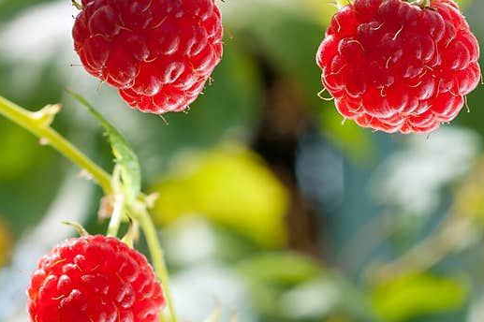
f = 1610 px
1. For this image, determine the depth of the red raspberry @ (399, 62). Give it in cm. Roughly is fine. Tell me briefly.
Close to 19 cm.
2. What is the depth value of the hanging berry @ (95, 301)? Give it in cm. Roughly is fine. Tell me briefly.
Roughly 20 cm.
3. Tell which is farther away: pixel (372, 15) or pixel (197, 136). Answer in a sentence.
The farther one is pixel (197, 136).
